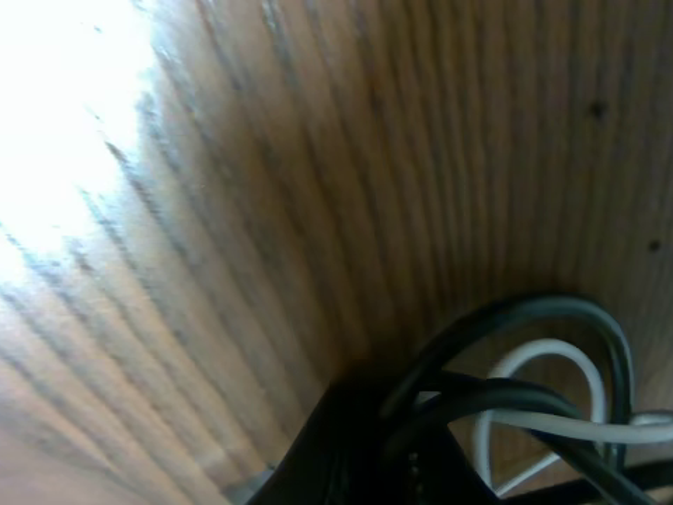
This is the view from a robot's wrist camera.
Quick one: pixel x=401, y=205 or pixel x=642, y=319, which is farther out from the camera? pixel x=642, y=319
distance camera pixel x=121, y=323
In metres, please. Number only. 0.078
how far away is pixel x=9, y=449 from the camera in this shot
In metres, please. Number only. 0.093
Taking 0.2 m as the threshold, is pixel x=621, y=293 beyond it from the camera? No.
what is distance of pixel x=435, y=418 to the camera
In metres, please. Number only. 0.074
